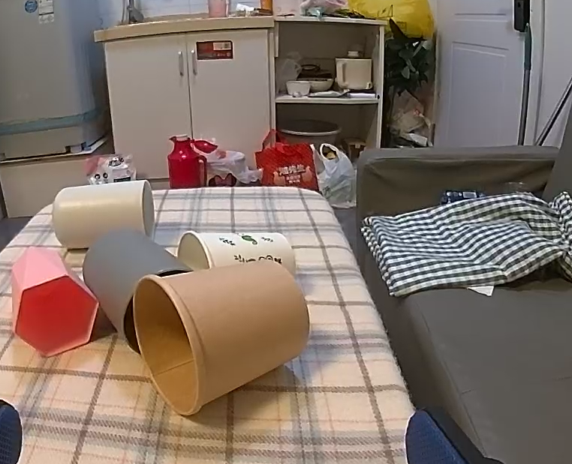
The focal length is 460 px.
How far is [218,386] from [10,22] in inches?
75.75

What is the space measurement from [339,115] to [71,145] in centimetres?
121.4

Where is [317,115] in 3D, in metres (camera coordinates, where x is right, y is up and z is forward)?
(0.153, 0.539, 2.108)

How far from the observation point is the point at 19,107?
66.47 inches

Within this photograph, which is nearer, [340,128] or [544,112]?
[544,112]

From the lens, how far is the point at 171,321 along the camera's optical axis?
0.307m

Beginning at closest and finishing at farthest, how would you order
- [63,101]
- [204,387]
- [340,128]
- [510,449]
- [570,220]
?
[204,387] → [510,449] → [570,220] → [63,101] → [340,128]

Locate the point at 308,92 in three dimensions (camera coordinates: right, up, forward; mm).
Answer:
(114, 625, 2016)

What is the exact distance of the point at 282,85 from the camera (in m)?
2.015

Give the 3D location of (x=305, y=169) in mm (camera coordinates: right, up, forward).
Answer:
(81, 255, 1890)

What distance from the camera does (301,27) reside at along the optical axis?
1.964 metres

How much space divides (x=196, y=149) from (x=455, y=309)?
118.5 cm

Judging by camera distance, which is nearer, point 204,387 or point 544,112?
point 204,387

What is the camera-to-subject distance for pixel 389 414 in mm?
275

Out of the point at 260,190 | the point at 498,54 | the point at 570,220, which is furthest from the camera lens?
the point at 498,54

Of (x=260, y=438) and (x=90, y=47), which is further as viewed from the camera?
(x=90, y=47)

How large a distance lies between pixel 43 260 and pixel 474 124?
1.756 meters

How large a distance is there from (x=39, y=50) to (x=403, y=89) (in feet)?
5.281

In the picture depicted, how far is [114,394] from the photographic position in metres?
0.280

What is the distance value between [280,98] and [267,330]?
178.1 cm

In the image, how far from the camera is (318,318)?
1.216ft

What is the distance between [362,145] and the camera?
219.8 centimetres

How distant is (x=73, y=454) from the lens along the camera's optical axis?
0.230 m
